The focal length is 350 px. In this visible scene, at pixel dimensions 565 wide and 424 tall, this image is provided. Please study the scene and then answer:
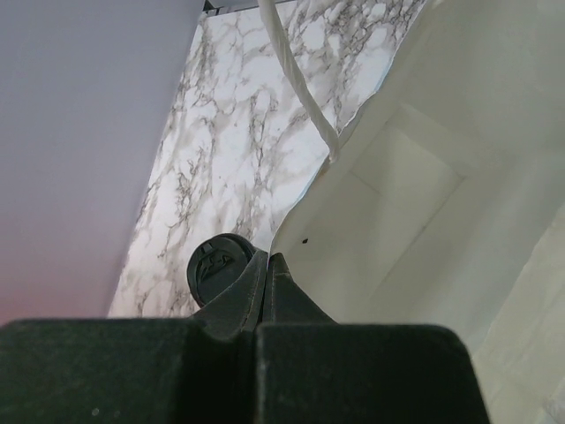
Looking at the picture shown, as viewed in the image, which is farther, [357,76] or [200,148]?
[200,148]

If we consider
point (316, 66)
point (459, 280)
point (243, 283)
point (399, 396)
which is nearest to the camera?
point (399, 396)

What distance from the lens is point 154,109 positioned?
629mm

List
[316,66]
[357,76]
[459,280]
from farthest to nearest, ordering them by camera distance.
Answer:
[316,66], [357,76], [459,280]

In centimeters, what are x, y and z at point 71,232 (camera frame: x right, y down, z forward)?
(-33.5, 2.6, 53.7)

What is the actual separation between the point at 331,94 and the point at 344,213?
193mm

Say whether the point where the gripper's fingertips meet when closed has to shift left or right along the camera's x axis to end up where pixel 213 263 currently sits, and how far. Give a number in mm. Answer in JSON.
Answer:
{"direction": "left", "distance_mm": 71}

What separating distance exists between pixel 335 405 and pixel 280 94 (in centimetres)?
54.3

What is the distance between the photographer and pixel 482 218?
349mm

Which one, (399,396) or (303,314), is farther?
(303,314)

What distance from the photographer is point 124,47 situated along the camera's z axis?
562 millimetres

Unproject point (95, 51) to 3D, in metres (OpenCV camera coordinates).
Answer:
(-0.290, -0.252, 0.523)

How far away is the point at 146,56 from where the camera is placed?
599 millimetres

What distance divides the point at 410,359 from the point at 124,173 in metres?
0.644

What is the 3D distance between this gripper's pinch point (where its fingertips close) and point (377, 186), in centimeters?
27.4

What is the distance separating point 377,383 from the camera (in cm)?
3.0

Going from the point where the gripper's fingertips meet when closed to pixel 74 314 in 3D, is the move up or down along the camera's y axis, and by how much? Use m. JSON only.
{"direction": "down", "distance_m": 0.142}

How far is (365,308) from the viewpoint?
0.394 meters

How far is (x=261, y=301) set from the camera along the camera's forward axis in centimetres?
9.2

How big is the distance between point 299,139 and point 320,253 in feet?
0.603

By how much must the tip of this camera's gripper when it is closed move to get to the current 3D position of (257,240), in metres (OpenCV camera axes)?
(-0.033, 0.016, 0.342)

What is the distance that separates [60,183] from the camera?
511 mm

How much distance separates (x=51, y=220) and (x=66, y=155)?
0.100m

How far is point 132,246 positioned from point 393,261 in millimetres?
454

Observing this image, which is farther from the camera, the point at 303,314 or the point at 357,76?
the point at 357,76

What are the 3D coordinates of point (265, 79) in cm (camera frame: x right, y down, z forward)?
(-3.2, -22.1, 55.5)

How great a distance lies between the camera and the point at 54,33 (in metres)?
0.473
